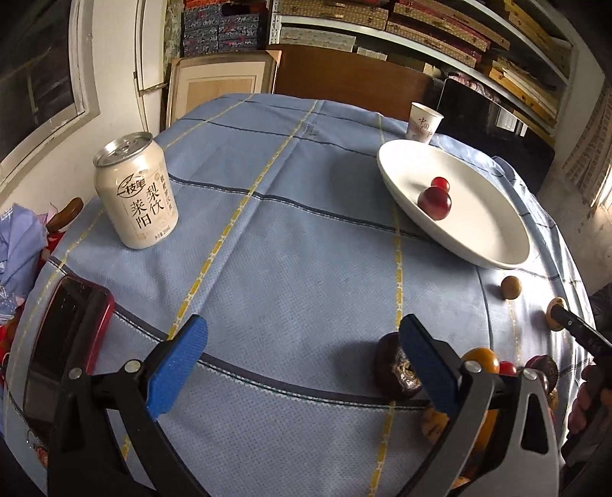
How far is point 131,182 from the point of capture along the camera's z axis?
13.0 centimetres

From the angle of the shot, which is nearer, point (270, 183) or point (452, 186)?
point (270, 183)

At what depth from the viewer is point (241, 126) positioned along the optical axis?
353 mm

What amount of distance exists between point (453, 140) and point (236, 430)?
705mm

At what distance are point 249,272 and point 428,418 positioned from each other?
17.0 cm

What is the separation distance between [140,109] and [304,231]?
1.388 m

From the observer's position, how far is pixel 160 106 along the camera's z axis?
104.5cm

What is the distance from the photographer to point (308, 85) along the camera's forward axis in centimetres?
101.5

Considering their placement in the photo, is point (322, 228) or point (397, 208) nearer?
point (322, 228)

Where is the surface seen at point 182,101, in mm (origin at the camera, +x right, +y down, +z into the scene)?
(-700, -880, 1028)

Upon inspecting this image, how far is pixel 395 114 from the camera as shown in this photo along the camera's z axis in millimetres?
1041

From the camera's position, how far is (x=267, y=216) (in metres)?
0.222

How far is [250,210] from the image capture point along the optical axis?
8.81 inches

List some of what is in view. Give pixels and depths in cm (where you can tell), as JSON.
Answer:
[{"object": "paper cup", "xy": [423, 121], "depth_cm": 37.3}, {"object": "dark red plum", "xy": [434, 203], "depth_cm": 22.1}, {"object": "dark wrinkled fruit", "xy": [394, 369], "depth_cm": 12.5}, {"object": "white oval plate", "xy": [482, 229], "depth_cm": 25.8}, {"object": "red-cased phone", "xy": [61, 337]}, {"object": "small orange fruit", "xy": [511, 288]}]

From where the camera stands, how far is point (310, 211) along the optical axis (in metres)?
0.234

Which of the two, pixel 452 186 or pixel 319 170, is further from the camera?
pixel 452 186

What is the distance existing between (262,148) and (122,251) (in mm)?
226

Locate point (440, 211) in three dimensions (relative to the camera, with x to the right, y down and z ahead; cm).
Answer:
(15.0, -4.5, 22.2)
